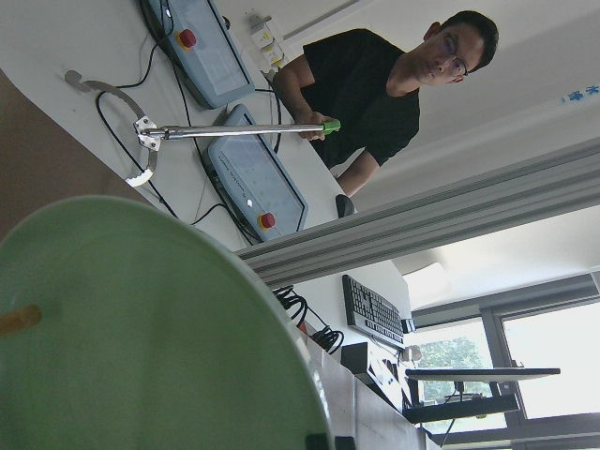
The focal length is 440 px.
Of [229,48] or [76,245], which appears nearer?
[76,245]

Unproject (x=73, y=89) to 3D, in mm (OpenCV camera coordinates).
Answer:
(-297, -181, 569)

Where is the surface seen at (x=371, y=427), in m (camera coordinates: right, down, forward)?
(0.139, 0.388, 0.848)

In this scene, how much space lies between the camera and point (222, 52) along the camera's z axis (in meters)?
0.905

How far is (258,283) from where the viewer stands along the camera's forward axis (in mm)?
177

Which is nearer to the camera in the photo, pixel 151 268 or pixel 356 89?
pixel 151 268

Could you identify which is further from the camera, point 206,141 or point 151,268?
point 206,141

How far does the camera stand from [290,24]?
2323mm

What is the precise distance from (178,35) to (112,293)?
702 millimetres

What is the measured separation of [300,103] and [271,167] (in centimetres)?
43.5

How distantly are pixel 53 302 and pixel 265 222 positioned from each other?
638 millimetres

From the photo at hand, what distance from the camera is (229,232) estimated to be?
0.784 m

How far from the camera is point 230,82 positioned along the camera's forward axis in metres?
0.896

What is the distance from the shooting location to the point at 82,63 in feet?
1.965

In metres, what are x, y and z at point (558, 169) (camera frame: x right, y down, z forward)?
(0.231, -0.052, 0.390)

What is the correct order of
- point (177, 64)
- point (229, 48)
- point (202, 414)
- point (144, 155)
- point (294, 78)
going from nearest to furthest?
1. point (202, 414)
2. point (144, 155)
3. point (177, 64)
4. point (229, 48)
5. point (294, 78)

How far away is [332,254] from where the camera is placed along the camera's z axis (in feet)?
1.650

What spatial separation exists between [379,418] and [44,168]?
0.779 m

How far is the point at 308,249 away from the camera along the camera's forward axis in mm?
502

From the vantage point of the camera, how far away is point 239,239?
31.79 inches

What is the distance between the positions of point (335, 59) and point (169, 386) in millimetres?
1388

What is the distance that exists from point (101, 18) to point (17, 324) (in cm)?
61.1

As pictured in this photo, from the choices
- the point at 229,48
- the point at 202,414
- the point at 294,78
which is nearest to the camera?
the point at 202,414
